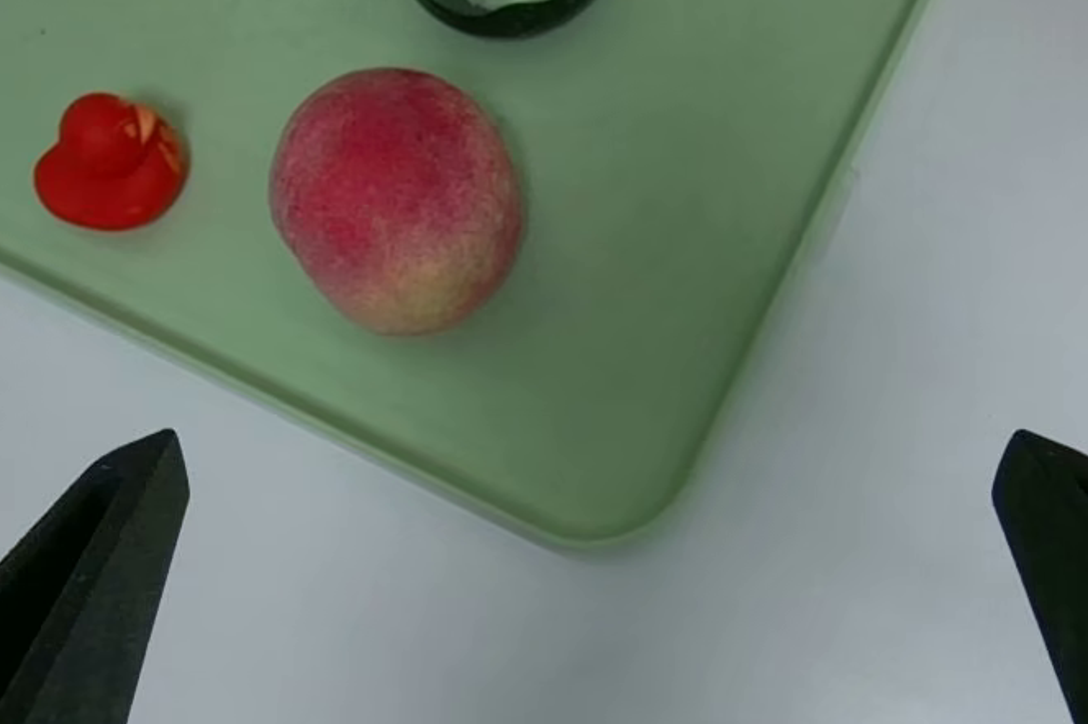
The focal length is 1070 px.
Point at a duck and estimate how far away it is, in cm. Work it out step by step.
Position in the image: (110, 162)
Edge pixels: (81, 229), (146, 107)
Size in pixels = sqrt((146 - 81)^2 + (229 - 107)^2) = 138 px
Physical size ≈ 4.7 cm
Distance from the camera = focal length * physical size / size in pixels = 1070 * 4.7 / 138 = 36.4 cm
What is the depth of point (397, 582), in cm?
34.4
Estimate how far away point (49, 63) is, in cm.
39.3
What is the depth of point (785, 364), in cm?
32.0
